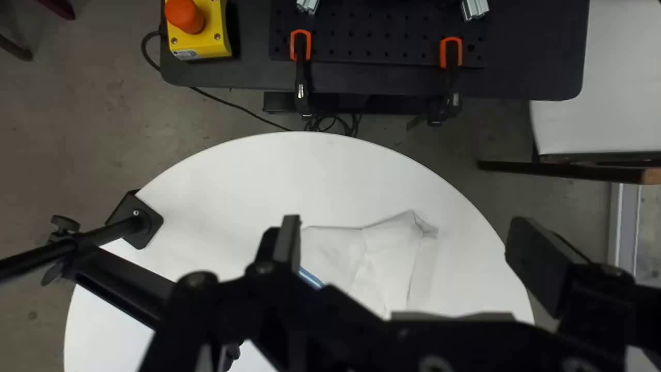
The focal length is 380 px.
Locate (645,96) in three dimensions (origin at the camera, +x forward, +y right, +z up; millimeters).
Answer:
(899, 746, 215)

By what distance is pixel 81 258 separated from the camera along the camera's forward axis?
0.484 metres

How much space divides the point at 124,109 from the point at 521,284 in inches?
54.57

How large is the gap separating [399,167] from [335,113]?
687mm

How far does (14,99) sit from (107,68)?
367mm

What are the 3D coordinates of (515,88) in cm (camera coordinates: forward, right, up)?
(53.1, 25.8, 13.9)

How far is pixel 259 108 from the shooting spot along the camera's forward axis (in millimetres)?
1375

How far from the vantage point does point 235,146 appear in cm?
70.8

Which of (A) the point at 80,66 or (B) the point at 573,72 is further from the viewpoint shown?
(A) the point at 80,66

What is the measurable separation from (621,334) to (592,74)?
3.418 feet

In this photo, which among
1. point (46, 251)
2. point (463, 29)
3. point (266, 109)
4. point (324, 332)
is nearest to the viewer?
point (324, 332)

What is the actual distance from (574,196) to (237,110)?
1287 millimetres

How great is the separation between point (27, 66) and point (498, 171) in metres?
1.735

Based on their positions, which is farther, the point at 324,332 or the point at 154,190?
the point at 154,190

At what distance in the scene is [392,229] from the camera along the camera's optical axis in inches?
27.02

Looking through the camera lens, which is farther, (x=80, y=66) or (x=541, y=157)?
(x=80, y=66)

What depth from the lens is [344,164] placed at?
703 millimetres

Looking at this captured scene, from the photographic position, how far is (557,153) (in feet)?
3.164

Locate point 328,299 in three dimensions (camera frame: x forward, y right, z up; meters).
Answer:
(0.095, -0.001, -0.028)

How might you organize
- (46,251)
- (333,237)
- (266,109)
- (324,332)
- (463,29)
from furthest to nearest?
(266,109), (333,237), (463,29), (46,251), (324,332)

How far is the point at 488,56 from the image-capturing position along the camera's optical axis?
20.40 inches

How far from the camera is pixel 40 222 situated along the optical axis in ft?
4.680

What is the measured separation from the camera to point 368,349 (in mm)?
80
